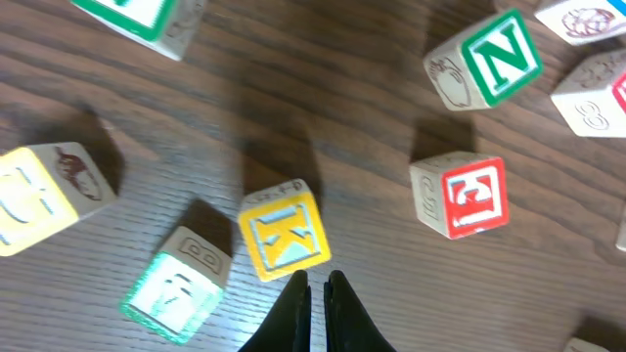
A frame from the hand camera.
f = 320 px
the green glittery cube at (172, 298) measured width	29 mm
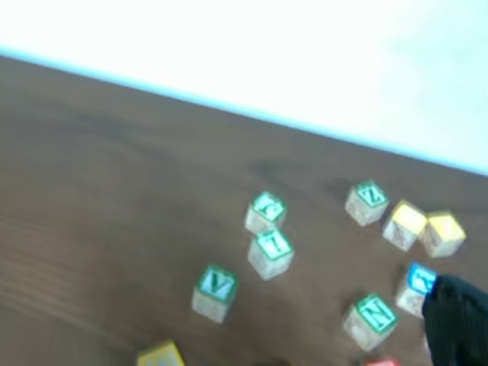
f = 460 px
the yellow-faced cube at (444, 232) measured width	43 mm
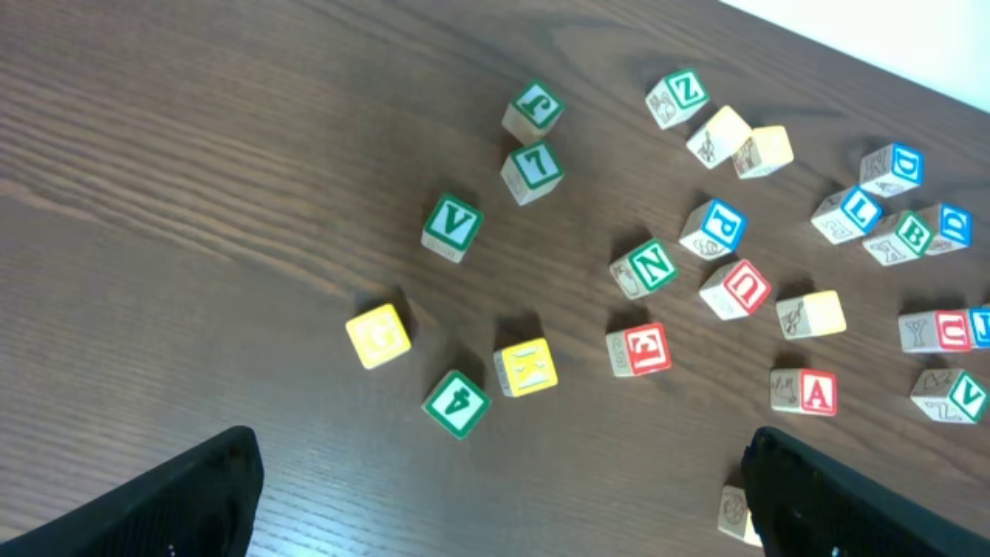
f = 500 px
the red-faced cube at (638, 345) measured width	38 mm
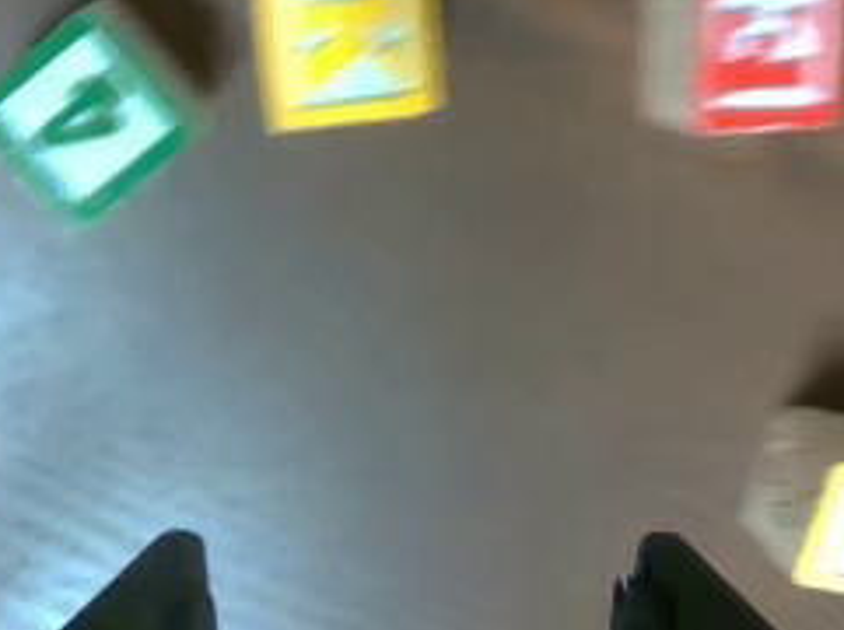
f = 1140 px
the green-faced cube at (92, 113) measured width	33 mm
